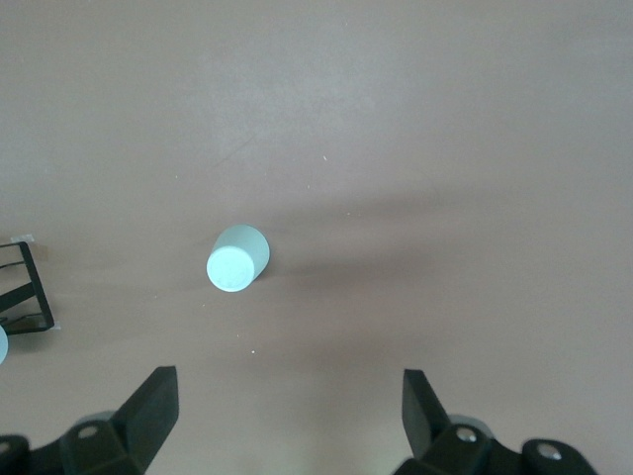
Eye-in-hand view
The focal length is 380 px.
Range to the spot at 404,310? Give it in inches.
approximately 21.6in

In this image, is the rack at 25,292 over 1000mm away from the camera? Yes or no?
no

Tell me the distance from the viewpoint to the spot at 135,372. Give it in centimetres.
approximately 57.7cm

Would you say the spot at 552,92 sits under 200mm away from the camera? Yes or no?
no

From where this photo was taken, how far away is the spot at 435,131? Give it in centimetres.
approximately 49.2cm

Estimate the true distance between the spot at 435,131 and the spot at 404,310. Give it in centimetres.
approximately 25.0cm

